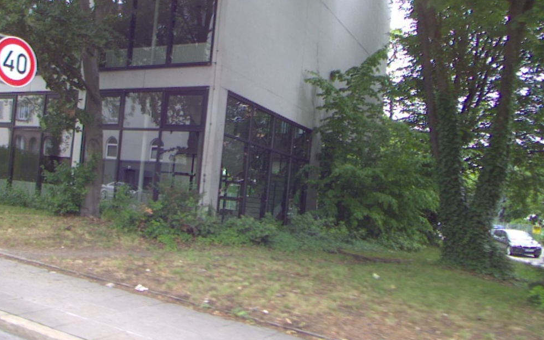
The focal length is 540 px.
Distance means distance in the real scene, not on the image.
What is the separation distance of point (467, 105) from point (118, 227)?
647 inches

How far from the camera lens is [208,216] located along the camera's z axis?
13466 mm

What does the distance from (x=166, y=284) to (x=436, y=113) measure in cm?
964

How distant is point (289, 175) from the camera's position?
60.4 ft

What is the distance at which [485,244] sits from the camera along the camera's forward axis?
12.9 metres

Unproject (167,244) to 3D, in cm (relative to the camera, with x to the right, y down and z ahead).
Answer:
(-205, 139, 1034)

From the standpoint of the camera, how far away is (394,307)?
273 inches

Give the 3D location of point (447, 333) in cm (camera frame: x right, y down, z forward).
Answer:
(186, 170, 609)

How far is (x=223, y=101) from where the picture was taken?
13.9 m

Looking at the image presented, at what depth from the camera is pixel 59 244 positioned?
8979 millimetres

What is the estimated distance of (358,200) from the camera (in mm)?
18536

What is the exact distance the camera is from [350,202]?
1818 cm

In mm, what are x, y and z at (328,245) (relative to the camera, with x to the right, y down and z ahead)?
(1319, 1731, 13092)

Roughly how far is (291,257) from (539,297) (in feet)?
13.7

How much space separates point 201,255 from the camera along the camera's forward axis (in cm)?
951

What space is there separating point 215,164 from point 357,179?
6.27 metres

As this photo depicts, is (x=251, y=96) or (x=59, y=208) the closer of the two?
(x=59, y=208)

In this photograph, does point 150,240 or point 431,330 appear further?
point 150,240

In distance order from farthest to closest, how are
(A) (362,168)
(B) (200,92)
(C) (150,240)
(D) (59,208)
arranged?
(A) (362,168)
(B) (200,92)
(D) (59,208)
(C) (150,240)

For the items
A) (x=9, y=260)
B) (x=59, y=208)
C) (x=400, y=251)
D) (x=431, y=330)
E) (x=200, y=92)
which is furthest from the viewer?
(x=400, y=251)

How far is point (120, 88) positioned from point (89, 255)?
763 centimetres

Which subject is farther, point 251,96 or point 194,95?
point 251,96

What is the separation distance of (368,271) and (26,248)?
6127 mm
